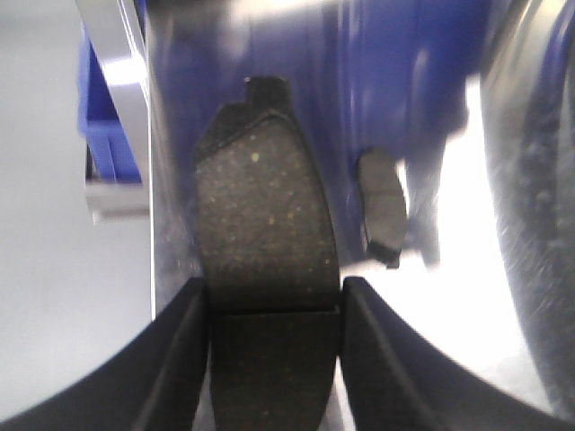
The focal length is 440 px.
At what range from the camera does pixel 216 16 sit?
0.501 meters

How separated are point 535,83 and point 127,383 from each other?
505 mm

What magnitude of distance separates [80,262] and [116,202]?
42.8cm

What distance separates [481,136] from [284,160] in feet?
1.184

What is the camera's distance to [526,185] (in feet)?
1.262

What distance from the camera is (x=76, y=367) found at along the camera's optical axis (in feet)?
3.521

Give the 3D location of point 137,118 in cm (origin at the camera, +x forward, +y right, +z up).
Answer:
(66.4, -20.6, 11.7)

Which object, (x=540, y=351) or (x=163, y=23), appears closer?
(x=540, y=351)

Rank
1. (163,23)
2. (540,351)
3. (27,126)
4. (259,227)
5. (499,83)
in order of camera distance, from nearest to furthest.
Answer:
(259,227) → (540,351) → (499,83) → (163,23) → (27,126)

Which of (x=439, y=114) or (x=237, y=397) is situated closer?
(x=237, y=397)

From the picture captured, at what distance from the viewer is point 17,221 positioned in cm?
130.3

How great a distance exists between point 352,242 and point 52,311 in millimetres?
1061

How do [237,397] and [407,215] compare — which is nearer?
[237,397]

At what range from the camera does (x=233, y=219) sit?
0.110m

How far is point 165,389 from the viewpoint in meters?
0.073

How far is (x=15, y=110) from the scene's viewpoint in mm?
1547

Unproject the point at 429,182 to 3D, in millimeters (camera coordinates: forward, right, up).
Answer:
(383, 133, 11)

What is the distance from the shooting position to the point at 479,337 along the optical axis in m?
0.310

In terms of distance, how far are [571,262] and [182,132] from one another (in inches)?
13.35

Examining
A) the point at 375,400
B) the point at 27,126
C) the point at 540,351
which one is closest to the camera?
the point at 375,400

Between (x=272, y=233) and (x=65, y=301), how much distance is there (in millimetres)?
1225

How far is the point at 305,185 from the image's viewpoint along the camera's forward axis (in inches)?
4.36

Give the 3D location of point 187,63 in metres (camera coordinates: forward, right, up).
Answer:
(0.458, -0.091, 0.137)
